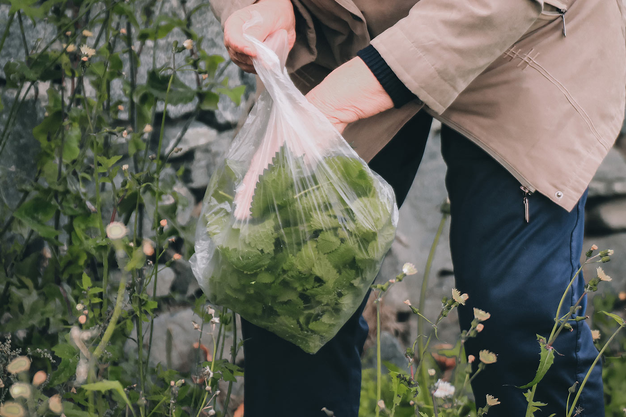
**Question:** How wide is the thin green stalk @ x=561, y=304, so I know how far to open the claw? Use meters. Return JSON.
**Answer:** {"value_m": 0.005}

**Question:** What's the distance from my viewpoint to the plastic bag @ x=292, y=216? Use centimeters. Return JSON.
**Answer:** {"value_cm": 94.2}

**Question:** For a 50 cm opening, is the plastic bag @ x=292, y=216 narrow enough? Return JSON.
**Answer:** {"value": true}

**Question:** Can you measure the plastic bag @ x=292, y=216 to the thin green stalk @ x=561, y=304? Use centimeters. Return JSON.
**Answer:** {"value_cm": 34.4}

